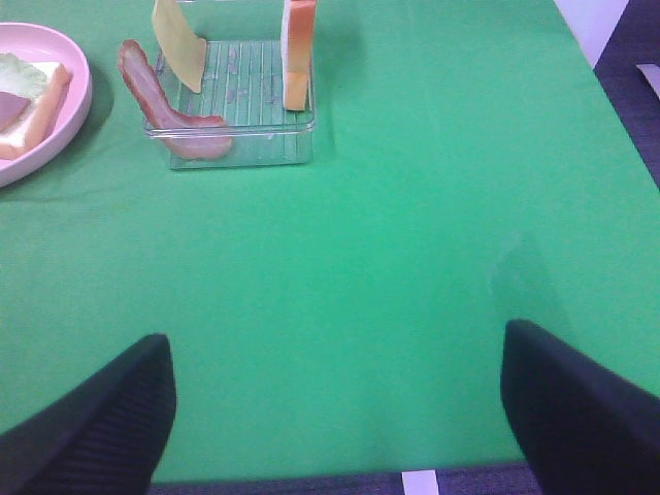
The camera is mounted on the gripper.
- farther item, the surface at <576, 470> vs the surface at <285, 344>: the surface at <285, 344>
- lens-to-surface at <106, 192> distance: 42.3 cm
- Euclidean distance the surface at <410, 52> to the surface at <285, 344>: 33.2 cm
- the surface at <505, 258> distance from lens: 38.8 cm
